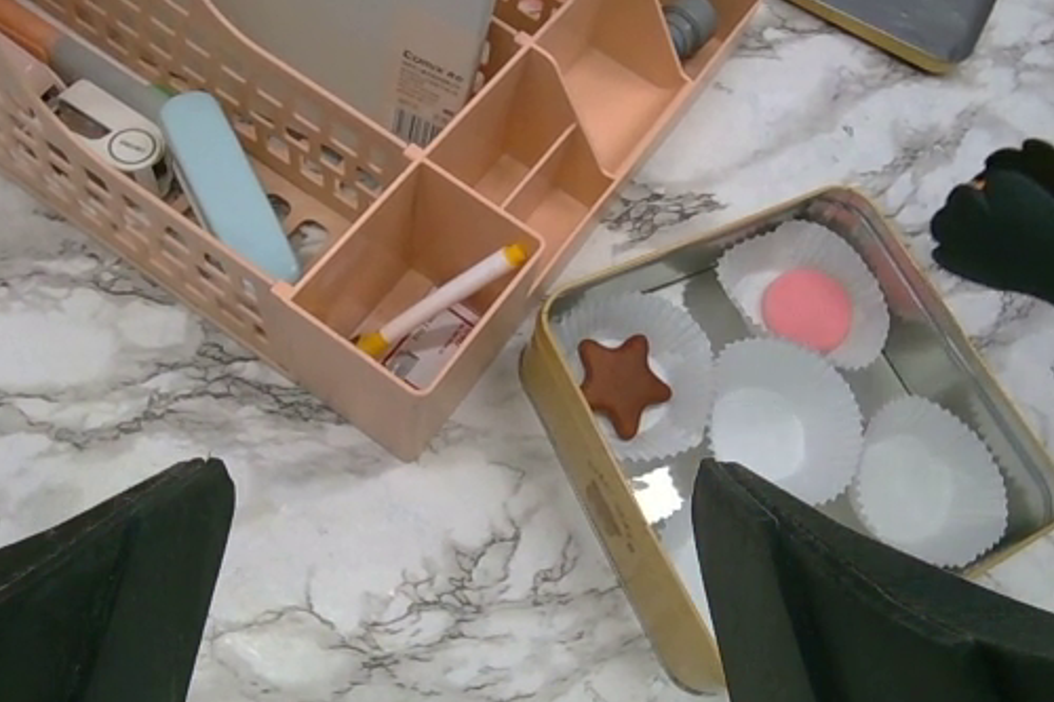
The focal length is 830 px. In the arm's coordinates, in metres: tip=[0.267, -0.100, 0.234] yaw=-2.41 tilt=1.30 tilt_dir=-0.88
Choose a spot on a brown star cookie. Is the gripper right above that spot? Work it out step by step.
Brown star cookie: pixel (620, 382)
Spot straight below the gripper: (408, 635)
Error right in the image ≈ 0.093 m
Error up in the image ≈ 0.113 m
Image right, in the arm's axes = (cos(yaw), sin(yaw)) = (cos(-2.41), sin(-2.41)) = (-0.744, -0.668)
Image up, in the arm's axes = (-sin(yaw), cos(yaw)) = (0.668, -0.744)
Move = error right · image right + error up · image up = 0.093 · (-0.744, -0.668) + 0.113 · (0.668, -0.744) = (0.006, -0.146) m
New position = tip + move = (0.267, -0.100) + (0.006, -0.146) = (0.273, -0.246) m
Distance to move = √(0.006² + (-0.146)²) = 0.146 m
Lined up (within 0.02 m)? 0.146 ≥ 0.02, so no
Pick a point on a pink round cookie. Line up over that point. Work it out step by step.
Pink round cookie: pixel (804, 304)
Spot straight below the gripper: (408, 635)
Error right in the image ≈ 0.194 m
Error up in the image ≈ 0.162 m
Image right, in the arm's axes = (cos(yaw), sin(yaw)) = (cos(-2.41), sin(-2.41)) = (-0.744, -0.668)
Image up, in the arm's axes = (-sin(yaw), cos(yaw)) = (0.668, -0.744)
Move = error right · image right + error up · image up = 0.194 · (-0.744, -0.668) + 0.162 · (0.668, -0.744) = (-0.036, -0.250) m
New position = tip + move = (0.267, -0.100) + (-0.036, -0.250) = (0.231, -0.350) m
Distance to move = √((-0.036)² + (-0.250)²) = 0.253 m
Lined up to begin with (within 0.02 m)? 0.253 ≥ 0.02, so no
